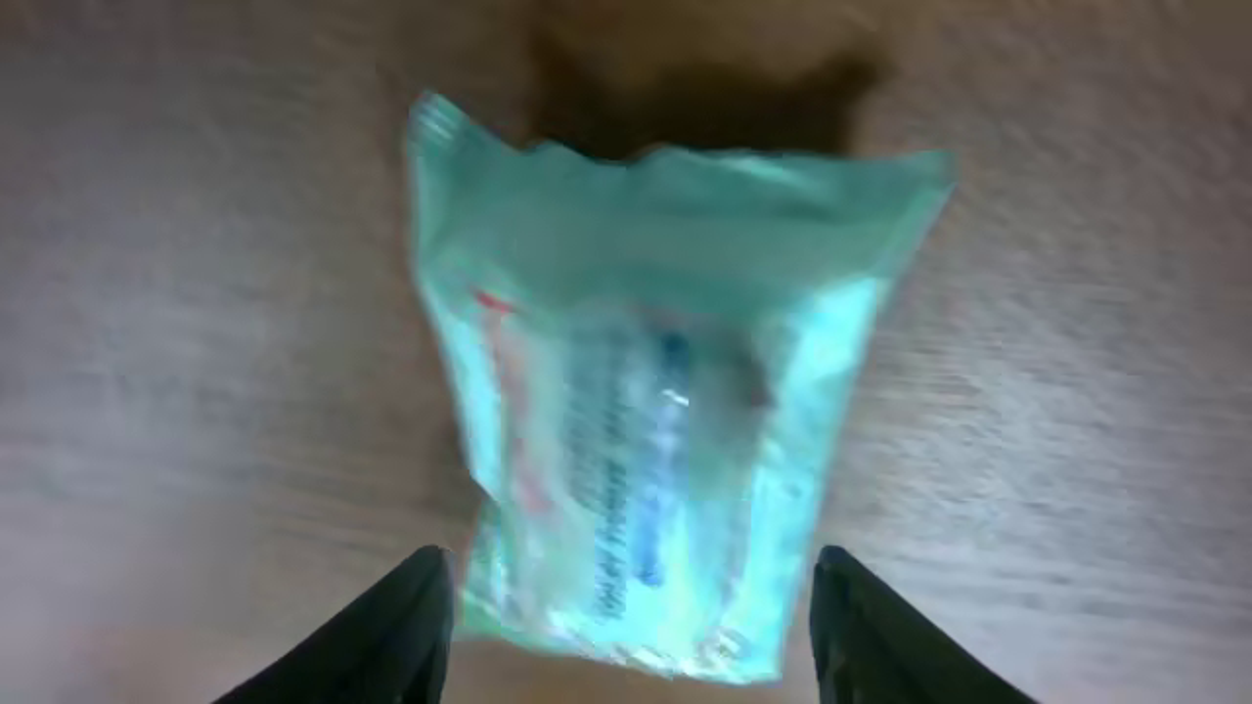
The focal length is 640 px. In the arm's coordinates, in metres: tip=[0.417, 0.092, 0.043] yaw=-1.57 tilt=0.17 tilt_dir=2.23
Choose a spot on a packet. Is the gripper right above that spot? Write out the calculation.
Packet: at (656, 431)
Where the gripper would land: (627, 536)
Offset right in the image ~ 0.004 m
Offset up in the image ~ 0.020 m
Image right, in the arm's axes = (cos(yaw), sin(yaw)) = (cos(-1.57), sin(-1.57)) = (0.001, -1.000)
Image up, in the arm's axes = (-sin(yaw), cos(yaw)) = (1.000, 0.001)
Move = offset right * image right + offset up * image up = 0.004 * (0.001, -1.000) + 0.020 * (1.000, 0.001) = (0.020, -0.004) m
New position = tip + move = (0.417, 0.092) + (0.020, -0.004) = (0.437, 0.088) m
Length of the move = sqrt(0.020**2 + (-0.004)**2) = 0.02040 m
Lined up (within 0.02 m)? 0.02040 >= 0.02, so no
